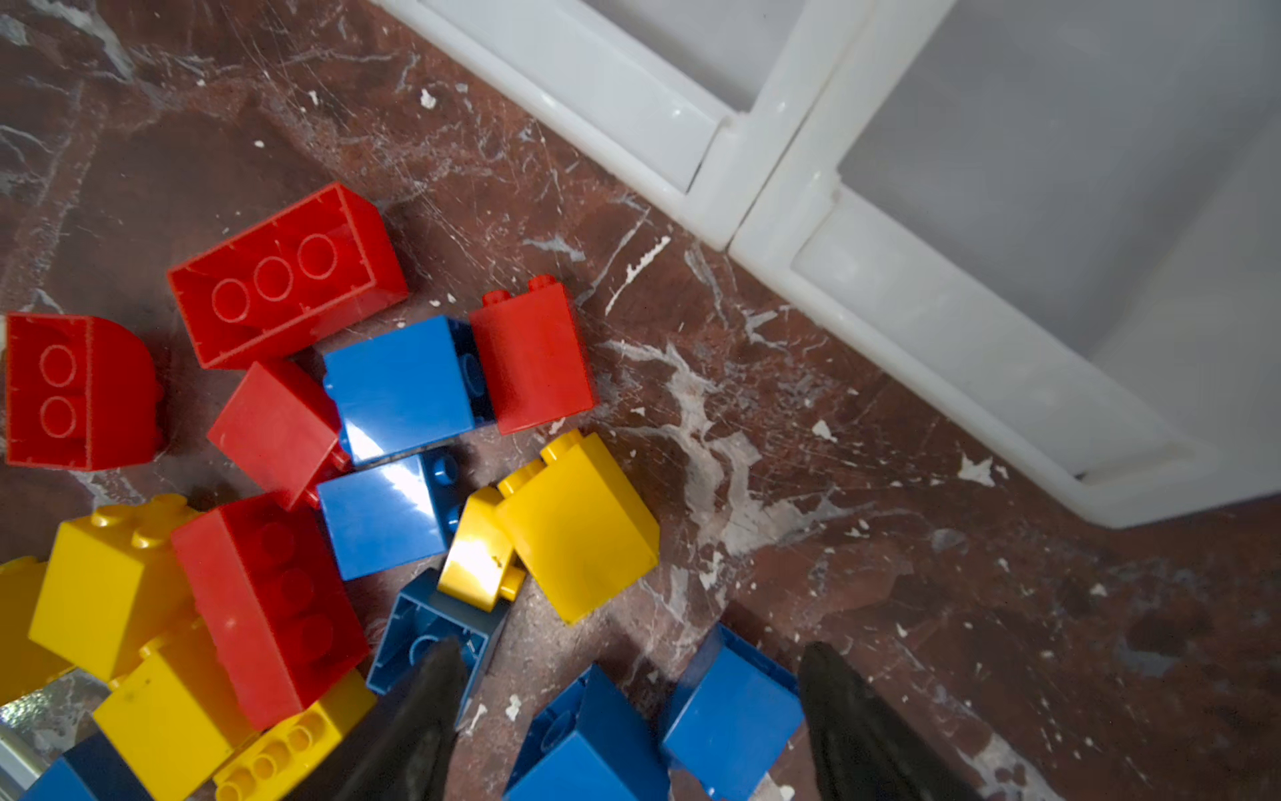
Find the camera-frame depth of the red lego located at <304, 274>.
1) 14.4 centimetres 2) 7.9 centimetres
1) 14.4 centimetres
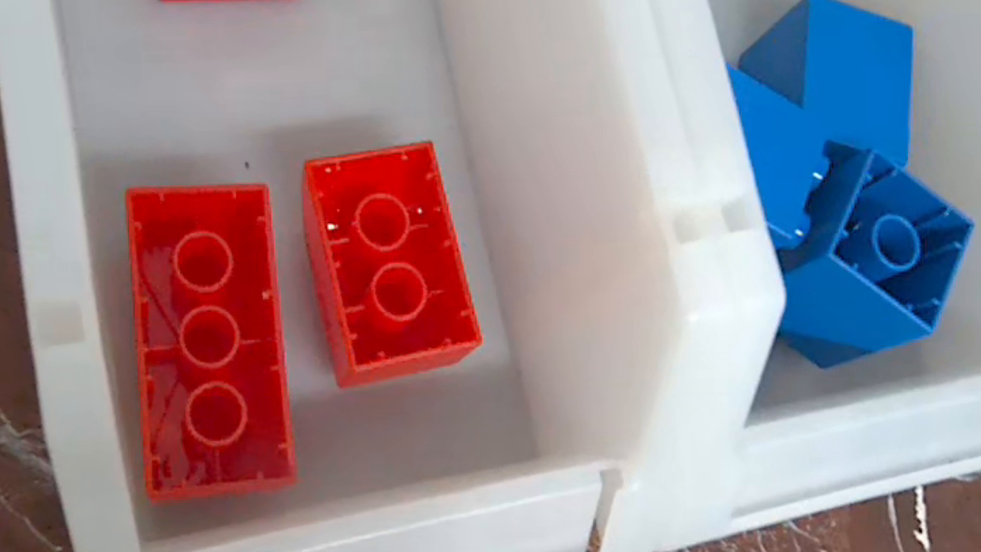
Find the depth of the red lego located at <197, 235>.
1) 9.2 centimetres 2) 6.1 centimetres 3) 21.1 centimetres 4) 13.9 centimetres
3) 21.1 centimetres
